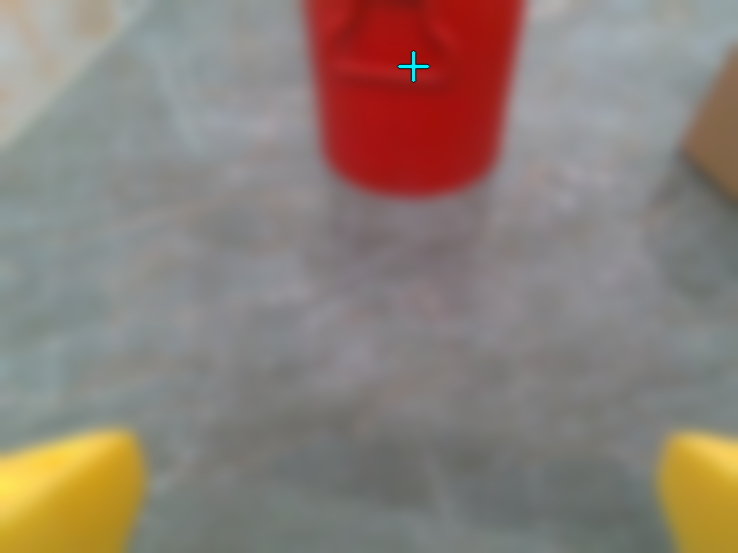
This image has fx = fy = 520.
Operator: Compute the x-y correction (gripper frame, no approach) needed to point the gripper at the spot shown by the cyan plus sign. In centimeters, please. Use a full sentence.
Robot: To face the spot shown by the cyan plus sign head-on, the hand should translate 0.4 cm right and 5.5 cm up.
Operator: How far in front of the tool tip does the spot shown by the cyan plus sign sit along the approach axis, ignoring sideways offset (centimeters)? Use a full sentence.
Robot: The spot shown by the cyan plus sign lies ahead of the gripper tips, along the gripper axis, by 12.8 cm.
